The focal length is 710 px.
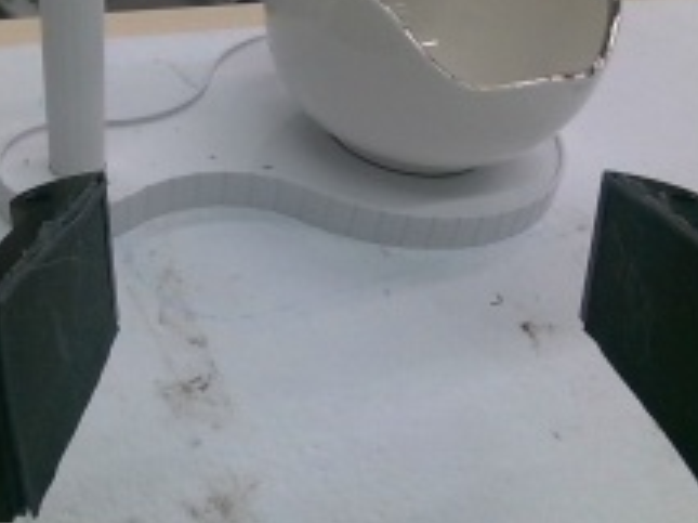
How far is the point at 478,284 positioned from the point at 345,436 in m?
0.090

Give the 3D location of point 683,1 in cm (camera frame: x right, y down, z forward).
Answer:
(28.0, -21.9, 60.2)

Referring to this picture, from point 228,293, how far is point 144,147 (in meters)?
0.074

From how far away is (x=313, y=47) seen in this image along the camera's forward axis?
0.246 m

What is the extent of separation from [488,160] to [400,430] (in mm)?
112

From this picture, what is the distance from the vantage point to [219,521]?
17.8 cm

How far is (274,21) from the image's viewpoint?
25.9 cm

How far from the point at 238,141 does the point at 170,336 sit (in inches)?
3.84

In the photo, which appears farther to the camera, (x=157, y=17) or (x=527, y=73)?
(x=157, y=17)

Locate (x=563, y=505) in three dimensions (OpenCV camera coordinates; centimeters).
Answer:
(5.8, 6.7, 20.4)

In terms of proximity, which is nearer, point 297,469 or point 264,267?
point 297,469

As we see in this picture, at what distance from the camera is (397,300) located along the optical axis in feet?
0.828

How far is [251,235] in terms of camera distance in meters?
0.262

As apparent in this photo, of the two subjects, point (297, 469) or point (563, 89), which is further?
point (563, 89)

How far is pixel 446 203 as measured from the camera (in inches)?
11.03

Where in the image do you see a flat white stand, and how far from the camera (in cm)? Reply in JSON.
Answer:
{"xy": [378, 203], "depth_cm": 27.0}

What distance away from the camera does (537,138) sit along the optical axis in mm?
267

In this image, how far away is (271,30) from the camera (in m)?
0.264

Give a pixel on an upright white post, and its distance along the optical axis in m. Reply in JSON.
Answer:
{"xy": [73, 1], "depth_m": 0.205}

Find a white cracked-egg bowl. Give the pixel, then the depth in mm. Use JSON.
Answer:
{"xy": [446, 1], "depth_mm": 328}
